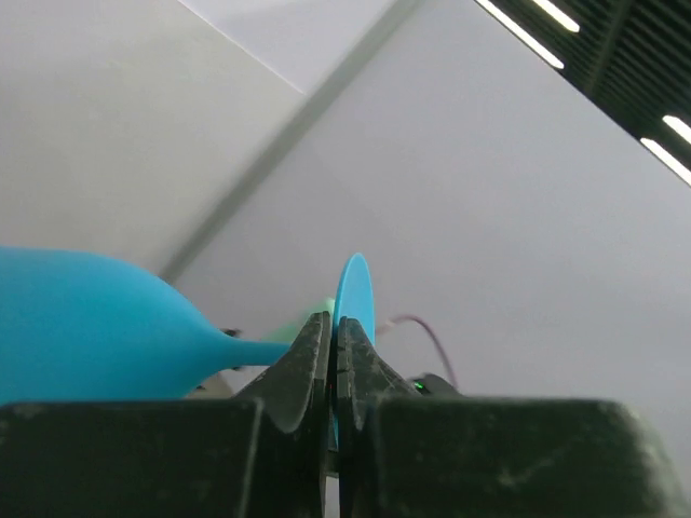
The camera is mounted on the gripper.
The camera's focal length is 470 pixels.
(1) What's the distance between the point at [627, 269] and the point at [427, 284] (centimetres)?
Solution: distance from the point at [627, 269] to the point at [427, 284] is roughly 35 cm
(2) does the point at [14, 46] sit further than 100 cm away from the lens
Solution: no
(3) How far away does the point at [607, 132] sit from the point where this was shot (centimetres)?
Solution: Relative to the camera, the point at [607, 132] sits at a depth of 81 cm.
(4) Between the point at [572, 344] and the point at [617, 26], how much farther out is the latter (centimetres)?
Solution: Behind the point at [572, 344], at a greater camera distance, sits the point at [617, 26], by 180 cm.
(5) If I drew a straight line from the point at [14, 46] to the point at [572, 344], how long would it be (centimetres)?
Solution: In the real scene, the point at [14, 46] and the point at [572, 344] are separated by 93 cm, point to point.
